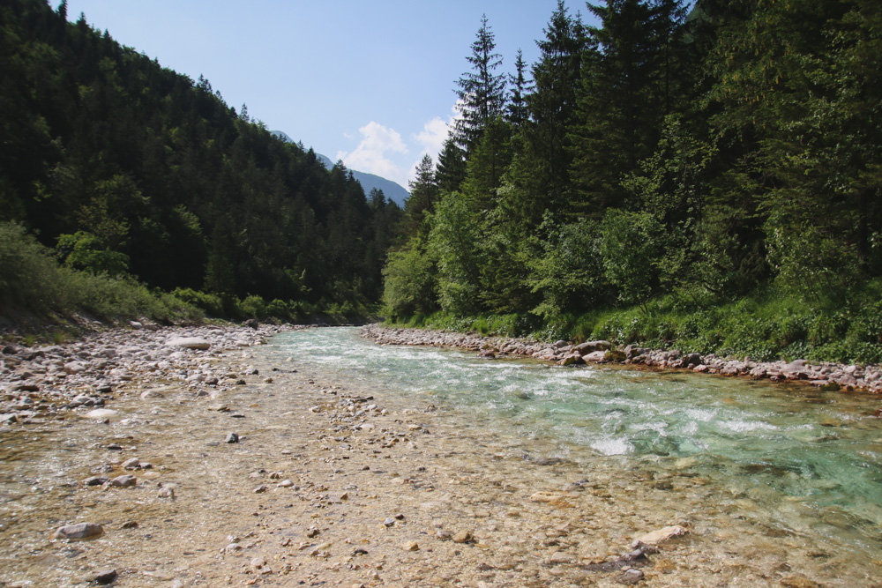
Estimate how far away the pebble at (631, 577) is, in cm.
280.3
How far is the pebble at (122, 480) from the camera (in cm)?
416.4
